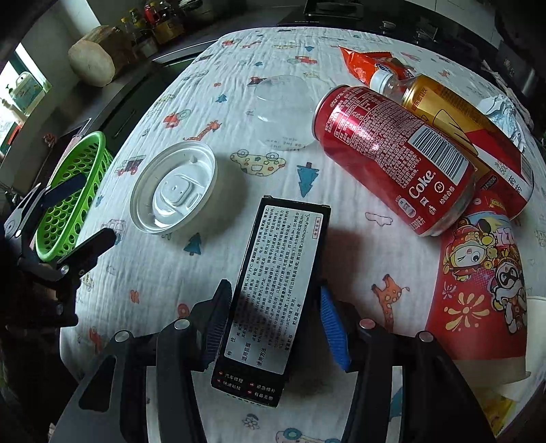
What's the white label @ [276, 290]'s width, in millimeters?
35 millimeters.

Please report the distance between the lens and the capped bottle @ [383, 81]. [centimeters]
13.7 centimeters.

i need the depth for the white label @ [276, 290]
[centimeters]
11.1 centimeters.

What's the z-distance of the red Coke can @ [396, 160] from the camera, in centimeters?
9.5 centimeters.

